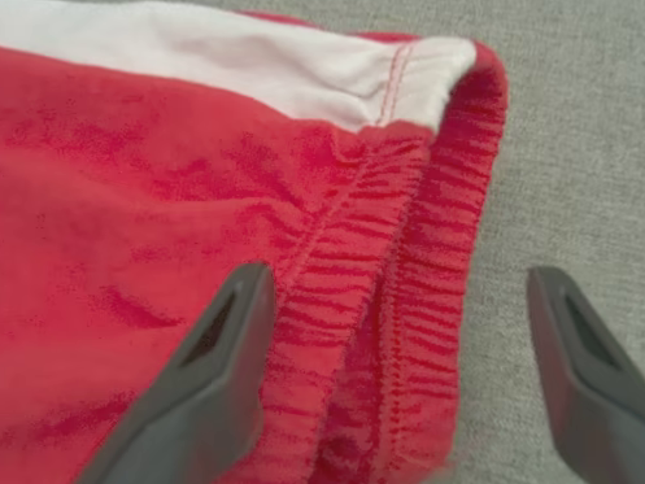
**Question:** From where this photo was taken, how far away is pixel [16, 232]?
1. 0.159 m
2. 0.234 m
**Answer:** 1

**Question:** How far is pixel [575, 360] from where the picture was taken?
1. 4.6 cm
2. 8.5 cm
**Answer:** 2

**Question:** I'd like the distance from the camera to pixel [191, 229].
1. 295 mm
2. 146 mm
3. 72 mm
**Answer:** 2

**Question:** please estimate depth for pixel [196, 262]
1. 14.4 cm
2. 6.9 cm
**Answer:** 1

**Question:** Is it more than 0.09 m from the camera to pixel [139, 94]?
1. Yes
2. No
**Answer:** 1

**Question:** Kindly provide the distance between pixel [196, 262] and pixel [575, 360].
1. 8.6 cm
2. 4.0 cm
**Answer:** 1

